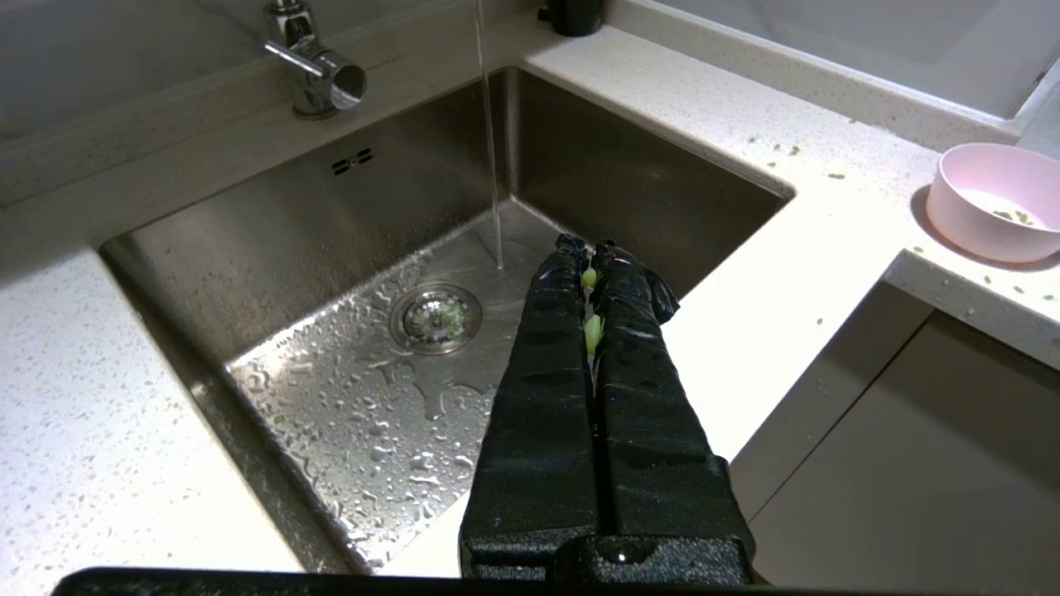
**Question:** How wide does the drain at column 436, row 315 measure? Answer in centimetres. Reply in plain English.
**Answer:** The true width of the drain at column 436, row 315 is 11.7 cm.

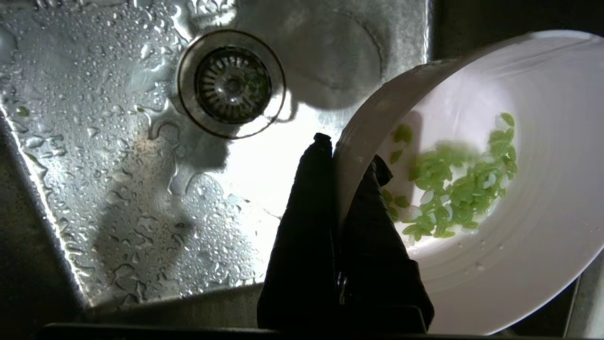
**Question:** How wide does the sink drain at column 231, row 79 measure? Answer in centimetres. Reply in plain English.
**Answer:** The true width of the sink drain at column 231, row 79 is 11.9 cm.

